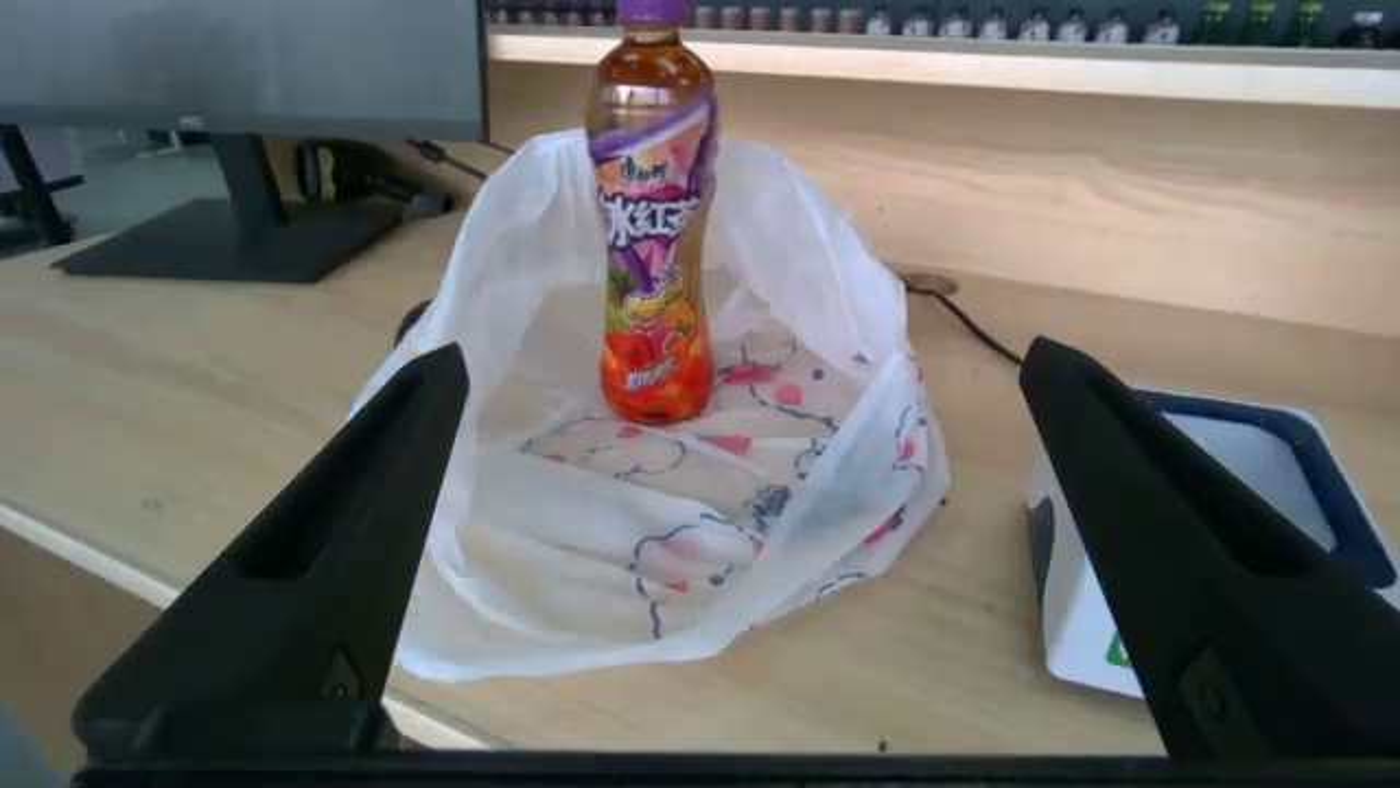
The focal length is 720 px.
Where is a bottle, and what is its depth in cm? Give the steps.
Pixel: (652, 130)
Edges: (600, 212), (707, 212)
Span in pixels = 707 − 600 = 107 px
Actual span ≈ 5.3 cm
Distance = focal length × actual span / span in pixels = 720 × 5.3 / 107 = 35.7 cm
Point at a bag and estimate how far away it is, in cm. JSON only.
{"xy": [628, 539], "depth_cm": 32.1}
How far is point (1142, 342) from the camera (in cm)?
50.4
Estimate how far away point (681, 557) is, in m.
0.314
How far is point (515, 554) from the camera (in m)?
0.298
